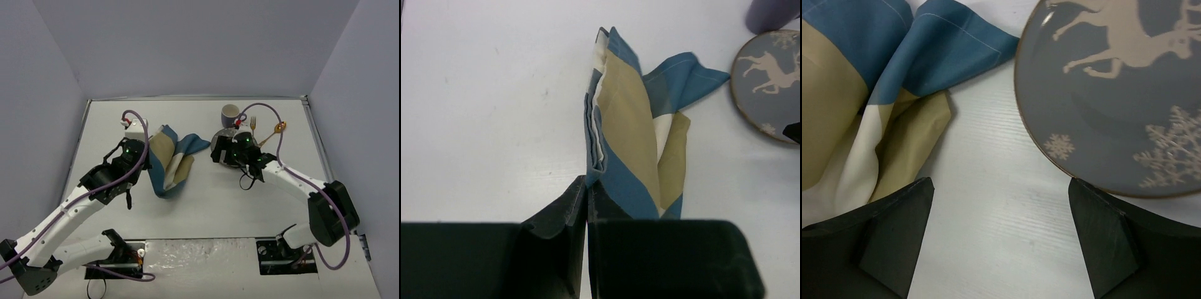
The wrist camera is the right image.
<question>What is the depth value of the plate located at (x=1114, y=112)?
Options: 21.1 cm | 32.9 cm | 13.5 cm</question>
<answer>21.1 cm</answer>
<question>Range to the placemat located at (x=877, y=94)?
Options: 9.3 cm | 5.7 cm | 24.5 cm | 15.1 cm</question>
<answer>24.5 cm</answer>
<question>Where along the depth axis is point (x=988, y=92), counting from the camera?
Options: 6.6 cm | 53.3 cm | 26.6 cm | 13.3 cm</question>
<answer>26.6 cm</answer>
<question>Hey, which is nearer the camera, point (x=1182, y=74) or point (x=1060, y=210)?
Options: point (x=1182, y=74) | point (x=1060, y=210)</question>
<answer>point (x=1182, y=74)</answer>
<question>Next: point (x=949, y=180) or point (x=1189, y=127), which is closer to the camera?
Options: point (x=1189, y=127) | point (x=949, y=180)</question>
<answer>point (x=1189, y=127)</answer>
<question>Estimate depth: point (x=969, y=176).
Options: 59.3 cm | 27.5 cm</question>
<answer>27.5 cm</answer>
<question>From the camera, how far is point (x=1070, y=234)?
Options: 44.9 cm | 11.9 cm | 23.2 cm</question>
<answer>23.2 cm</answer>
